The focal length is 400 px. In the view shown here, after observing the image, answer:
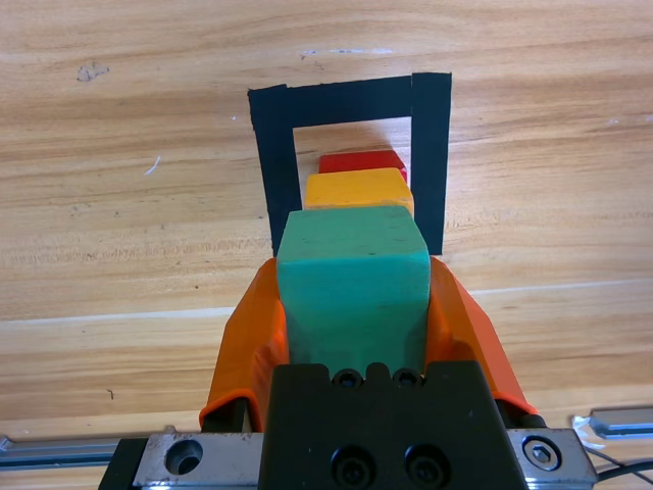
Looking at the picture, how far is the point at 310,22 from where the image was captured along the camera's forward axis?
0.620 ft

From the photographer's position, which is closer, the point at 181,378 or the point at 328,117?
the point at 328,117

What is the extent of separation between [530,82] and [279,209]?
5.78 inches

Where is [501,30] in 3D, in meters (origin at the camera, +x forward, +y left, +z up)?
(0.190, -0.084, 0.104)

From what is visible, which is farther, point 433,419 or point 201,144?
point 201,144

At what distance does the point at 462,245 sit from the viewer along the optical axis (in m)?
0.241

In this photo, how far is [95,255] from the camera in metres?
0.245

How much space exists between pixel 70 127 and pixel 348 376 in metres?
0.211

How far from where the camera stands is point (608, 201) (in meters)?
0.228

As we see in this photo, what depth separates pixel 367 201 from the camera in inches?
5.68

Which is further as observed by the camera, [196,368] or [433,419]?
[196,368]

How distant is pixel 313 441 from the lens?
0.065 metres

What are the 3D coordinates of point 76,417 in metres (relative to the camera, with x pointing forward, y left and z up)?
(0.308, 0.193, -0.131)

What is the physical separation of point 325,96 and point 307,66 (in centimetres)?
1.7

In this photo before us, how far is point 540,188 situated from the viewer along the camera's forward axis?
225mm

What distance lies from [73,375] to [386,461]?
30.3 cm

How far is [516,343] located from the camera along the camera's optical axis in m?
0.274
